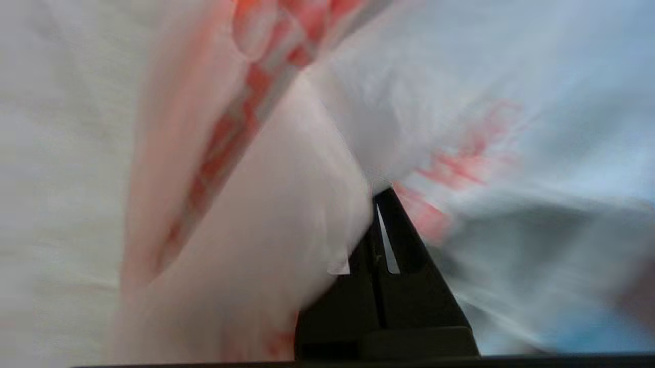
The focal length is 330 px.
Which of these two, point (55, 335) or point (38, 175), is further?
point (55, 335)

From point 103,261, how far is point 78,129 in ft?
0.549

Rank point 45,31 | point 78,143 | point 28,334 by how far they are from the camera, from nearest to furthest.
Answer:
1. point 45,31
2. point 78,143
3. point 28,334

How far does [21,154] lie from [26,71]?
0.079m

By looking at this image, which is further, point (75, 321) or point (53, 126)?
point (75, 321)

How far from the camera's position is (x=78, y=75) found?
0.298 metres

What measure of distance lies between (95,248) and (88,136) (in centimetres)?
13.9

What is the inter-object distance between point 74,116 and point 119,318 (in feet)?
0.921

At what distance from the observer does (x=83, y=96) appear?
0.307 m

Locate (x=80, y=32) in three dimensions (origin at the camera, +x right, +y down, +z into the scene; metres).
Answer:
(-0.210, -0.129, 0.283)

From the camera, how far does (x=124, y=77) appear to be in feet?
1.023

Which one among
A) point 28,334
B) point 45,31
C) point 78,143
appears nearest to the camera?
point 45,31

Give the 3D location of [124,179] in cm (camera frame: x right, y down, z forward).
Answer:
(-21.8, -0.6, 35.8)

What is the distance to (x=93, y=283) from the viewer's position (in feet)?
1.337

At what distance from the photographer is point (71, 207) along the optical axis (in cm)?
35.2

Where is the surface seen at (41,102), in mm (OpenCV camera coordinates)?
(-255, -74, 298)

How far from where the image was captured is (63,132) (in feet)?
1.036

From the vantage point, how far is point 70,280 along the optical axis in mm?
393

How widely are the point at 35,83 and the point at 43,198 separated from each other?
0.117 m

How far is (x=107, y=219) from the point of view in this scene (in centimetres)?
37.3

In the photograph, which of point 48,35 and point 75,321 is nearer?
point 48,35

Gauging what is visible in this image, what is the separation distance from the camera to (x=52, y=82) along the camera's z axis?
0.965 ft

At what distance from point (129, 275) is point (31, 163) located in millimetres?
167
